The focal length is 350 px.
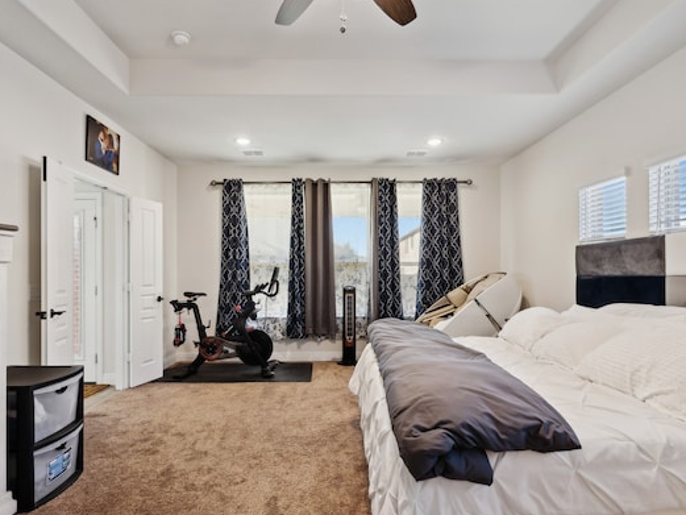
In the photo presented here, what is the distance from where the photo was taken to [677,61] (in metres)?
2.18

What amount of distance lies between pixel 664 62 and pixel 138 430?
4352mm

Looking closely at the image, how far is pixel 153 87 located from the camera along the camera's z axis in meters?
2.71

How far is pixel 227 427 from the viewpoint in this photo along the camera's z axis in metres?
2.56

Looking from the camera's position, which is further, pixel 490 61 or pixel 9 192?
pixel 490 61

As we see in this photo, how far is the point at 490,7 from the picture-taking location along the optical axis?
220cm

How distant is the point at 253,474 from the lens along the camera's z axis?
196 centimetres

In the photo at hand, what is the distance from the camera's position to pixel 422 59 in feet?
9.01

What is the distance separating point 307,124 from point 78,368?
8.47 ft

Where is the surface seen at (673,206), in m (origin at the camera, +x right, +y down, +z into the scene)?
(2.08, -0.32, 2.22)

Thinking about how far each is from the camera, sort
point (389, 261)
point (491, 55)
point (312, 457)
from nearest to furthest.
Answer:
point (312, 457) → point (491, 55) → point (389, 261)

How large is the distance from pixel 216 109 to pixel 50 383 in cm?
229

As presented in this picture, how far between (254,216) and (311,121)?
176 cm

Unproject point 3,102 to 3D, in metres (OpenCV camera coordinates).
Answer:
(-2.10, -0.96, 2.15)

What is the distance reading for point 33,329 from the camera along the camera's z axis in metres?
2.36

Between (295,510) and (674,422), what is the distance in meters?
1.62

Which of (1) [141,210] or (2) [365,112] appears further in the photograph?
(1) [141,210]

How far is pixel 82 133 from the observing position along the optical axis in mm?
2860

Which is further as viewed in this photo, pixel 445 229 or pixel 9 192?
pixel 445 229

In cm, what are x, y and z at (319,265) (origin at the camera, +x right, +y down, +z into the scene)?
(-30, 11, 443)

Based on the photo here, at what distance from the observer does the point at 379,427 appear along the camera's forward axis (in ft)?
5.01

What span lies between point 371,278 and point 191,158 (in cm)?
268

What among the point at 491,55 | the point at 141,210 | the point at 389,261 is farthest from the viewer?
the point at 389,261
